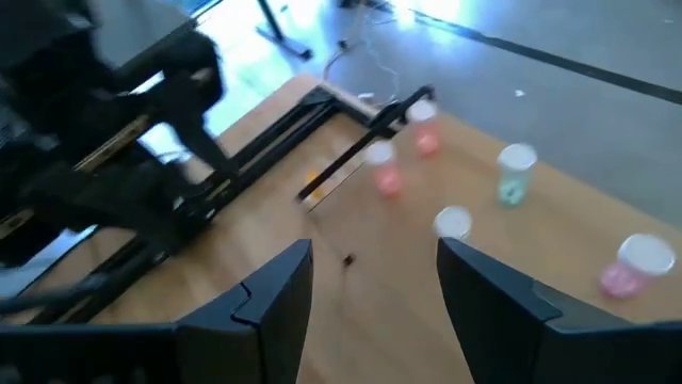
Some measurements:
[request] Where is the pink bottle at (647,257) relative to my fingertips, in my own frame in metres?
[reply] Should be 0.179 m right, 0.059 m down and 0.093 m forward.
